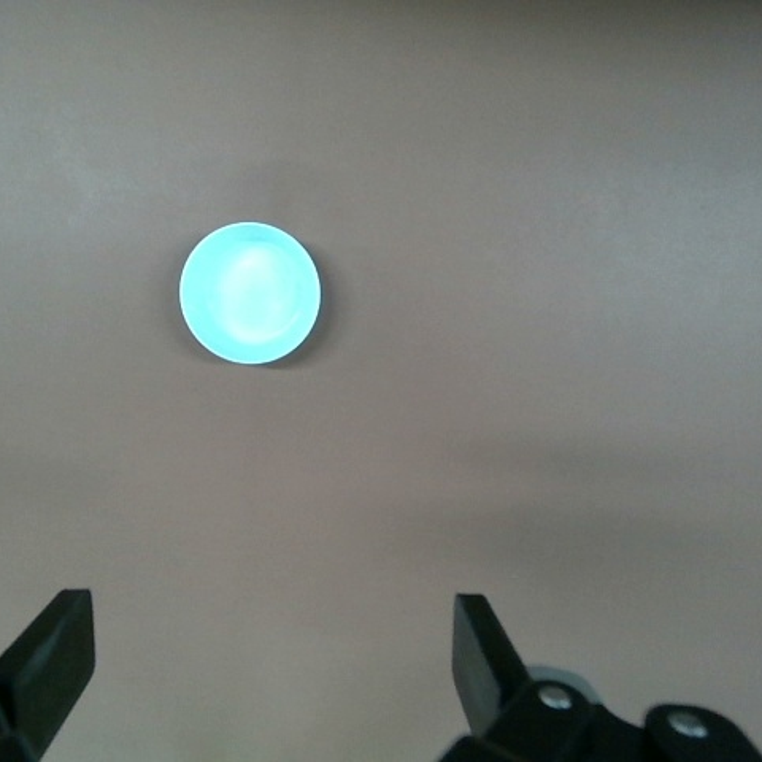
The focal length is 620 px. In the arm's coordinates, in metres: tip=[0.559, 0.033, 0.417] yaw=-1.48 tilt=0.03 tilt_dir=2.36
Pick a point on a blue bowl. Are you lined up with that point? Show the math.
Blue bowl: pixel (250, 292)
Where the gripper would land: (314, 386)
Error right in the image ≈ -0.058 m
Error up in the image ≈ 0.088 m
Image right, in the arm's axes = (cos(yaw), sin(yaw)) = (cos(-1.48), sin(-1.48)) = (0.091, -0.996)
Image up, in the arm's axes = (-sin(yaw), cos(yaw)) = (0.996, 0.091)
Move = error right · image right + error up · image up = -0.058 · (0.091, -0.996) + 0.088 · (0.996, 0.091) = (0.082, 0.066) m
Target = tip + move = (0.559, 0.033) + (0.082, 0.066) = (0.641, 0.099) m
Distance to move = √(0.082² + 0.066²) = 0.105 m
Lined up (within 0.02 m)? 0.105 ≥ 0.02, so no
